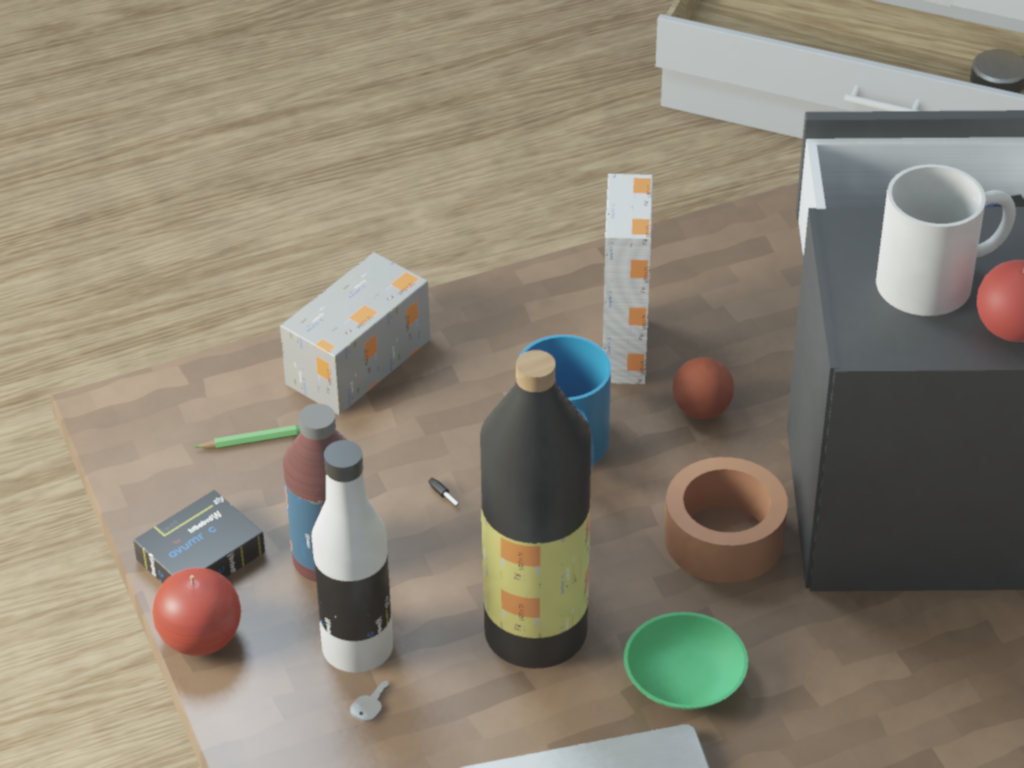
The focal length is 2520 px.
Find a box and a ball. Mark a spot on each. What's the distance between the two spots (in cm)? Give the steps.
Box: at (627, 275), depth ≈ 227.0 cm
Ball: at (703, 388), depth ≈ 229.1 cm
Gap across the image ≈ 12.3 cm
Depth gap = 229.1 − 227.0 = 2.1 cm
Straight-line distance = √(gap across the image² + depth gap²) = √(12.3² + 2.1²) = 12.5 cm
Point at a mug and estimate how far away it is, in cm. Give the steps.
Pixel: (935, 238)
Edge pixels: (898, 308), (967, 174)
Apparent size = √((967 − 898)² + (308 − 174)²) = 151 px
Actual size ≈ 12.1 cm
Distance = focal length × actual size / apparent size = 2520 × 12.1 / 151 = 201.9 cm
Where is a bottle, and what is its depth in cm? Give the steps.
Pixel: (535, 520)
Edge pixels: (481, 509), (589, 509)
Apparent size = 589 − 481 = 108 px
Actual size ≈ 8.6 cm
Distance = focal length × actual size / apparent size = 2520 × 8.6 / 108 = 200.7 cm
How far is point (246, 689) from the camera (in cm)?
210.3
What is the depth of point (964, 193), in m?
2.032
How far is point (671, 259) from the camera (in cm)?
249.2
